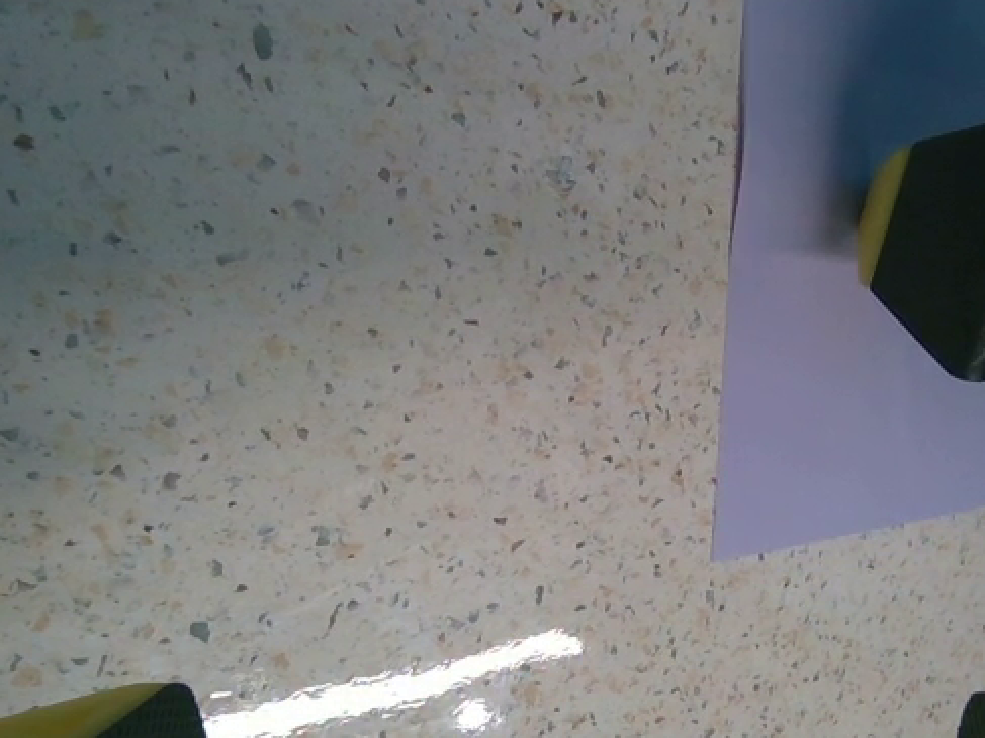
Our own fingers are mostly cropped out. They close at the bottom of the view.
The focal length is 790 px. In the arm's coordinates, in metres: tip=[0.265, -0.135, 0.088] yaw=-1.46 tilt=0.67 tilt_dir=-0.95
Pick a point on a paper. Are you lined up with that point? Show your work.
Paper: pixel (874, 53)
Where the gripper would land if it went straight down: (353, 556)
Offset right in the image ~ 0.153 m
Offset up in the image ~ 0.120 m
Image right, in the arm's axes = (cos(yaw), sin(yaw)) = (cos(-1.46), sin(-1.46)) = (0.111, -0.994)
Image up, in the arm's axes = (-sin(yaw), cos(yaw)) = (0.994, 0.111)
Move = offset right * image right + offset up * image up = 0.153 * (0.111, -0.994) + 0.120 * (0.994, 0.111) = (0.136, -0.139) m
Goal = tip + move = (0.265, -0.135) + (0.136, -0.139) = (0.401, -0.274) m
Distance to move = sqrt(0.136**2 + (-0.139)**2) = 0.194 m
Lined up (within 0.02 m)? 0.194 >= 0.02, so no
